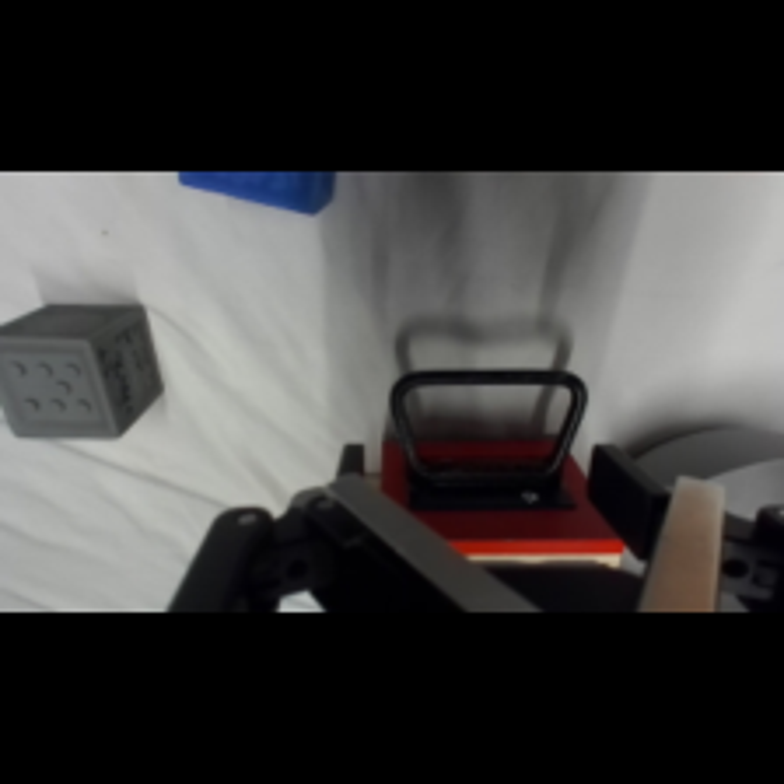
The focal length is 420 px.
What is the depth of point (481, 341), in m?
0.245
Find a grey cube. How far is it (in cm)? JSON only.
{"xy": [78, 369], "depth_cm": 20.5}
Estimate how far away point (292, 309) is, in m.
0.238
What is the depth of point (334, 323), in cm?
24.2
